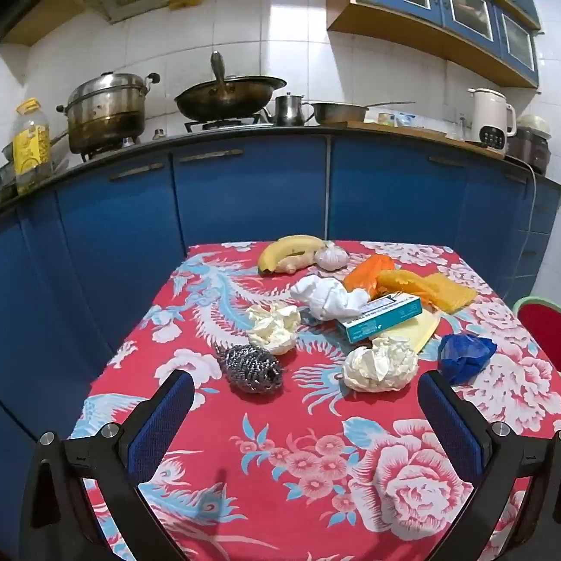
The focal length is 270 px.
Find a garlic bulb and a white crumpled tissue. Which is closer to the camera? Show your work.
Garlic bulb: at (332, 257), depth ≈ 42.1 cm
White crumpled tissue: at (327, 296), depth ≈ 28.2 cm
Depths: 28.2 < 42.1
Answer: white crumpled tissue
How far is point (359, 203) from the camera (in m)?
0.672
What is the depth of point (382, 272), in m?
0.340
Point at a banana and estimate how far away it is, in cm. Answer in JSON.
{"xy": [288, 250], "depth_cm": 46.0}
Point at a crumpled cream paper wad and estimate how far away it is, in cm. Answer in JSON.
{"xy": [379, 365], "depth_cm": 20.9}
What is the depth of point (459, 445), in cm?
6.8
